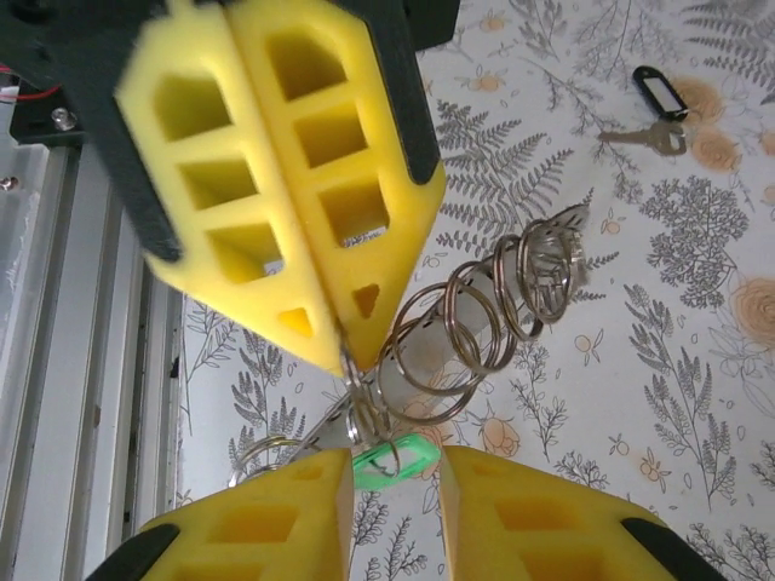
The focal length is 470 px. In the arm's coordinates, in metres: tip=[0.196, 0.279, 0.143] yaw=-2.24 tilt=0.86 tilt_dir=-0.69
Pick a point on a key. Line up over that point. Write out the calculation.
Key: at (666, 138)
Spot straight below the gripper: (391, 487)
Error right in the image ≈ 0.174 m
Error up in the image ≈ 0.195 m
Image right, in the arm's axes = (cos(yaw), sin(yaw)) = (cos(-2.24), sin(-2.24)) = (-0.620, -0.784)
Image up, in the arm's axes = (-sin(yaw), cos(yaw)) = (0.784, -0.620)
Move = error right · image right + error up · image up = 0.174 · (-0.620, -0.784) + 0.195 · (0.784, -0.620) = (0.045, -0.257) m
Goal = tip + move = (0.196, 0.279) + (0.045, -0.257) = (0.241, 0.022) m
Distance to move = √(0.045² + (-0.257)²) = 0.261 m
Lined up before moving (within 0.02 m)? 0.261 ≥ 0.02, so no
